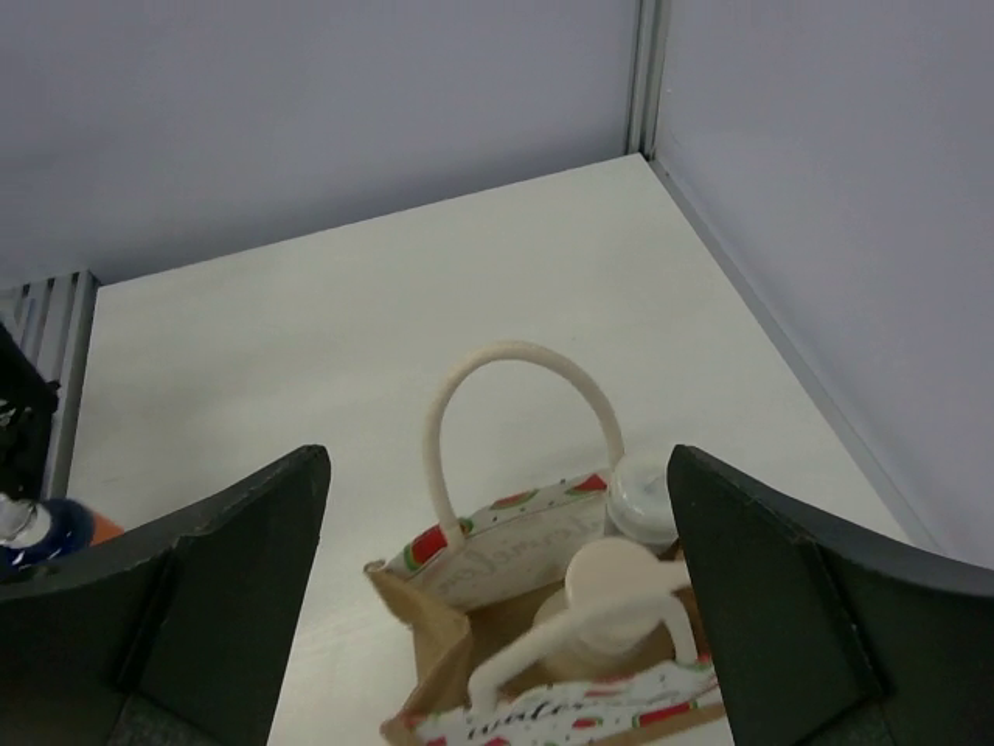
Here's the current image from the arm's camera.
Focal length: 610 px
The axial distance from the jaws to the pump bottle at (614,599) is 2 cm.
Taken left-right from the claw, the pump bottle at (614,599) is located 5 cm right.
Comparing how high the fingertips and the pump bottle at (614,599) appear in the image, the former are higher.
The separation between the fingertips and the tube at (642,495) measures 20 cm.
